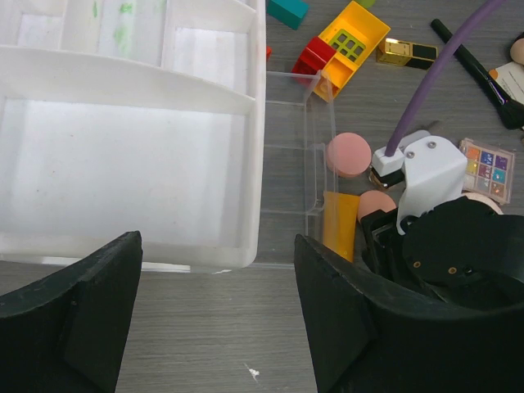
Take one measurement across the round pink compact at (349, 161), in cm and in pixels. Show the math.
Physical span ~ 5.7 cm
Edges: (349, 133), (349, 177)
Span in pixels = 177 - 133 = 44 px
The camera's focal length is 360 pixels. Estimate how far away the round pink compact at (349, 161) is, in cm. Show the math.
Distance = focal length * physical span / span in pixels = 360 * 5.7 / 44 = 46.6 cm
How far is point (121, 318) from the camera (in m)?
0.120
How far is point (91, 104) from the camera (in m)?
0.221
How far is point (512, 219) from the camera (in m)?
0.184
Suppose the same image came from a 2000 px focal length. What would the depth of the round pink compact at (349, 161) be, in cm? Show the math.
Distance = focal length * physical span / span in pixels = 2000 * 5.7 / 44 = 259.1 cm
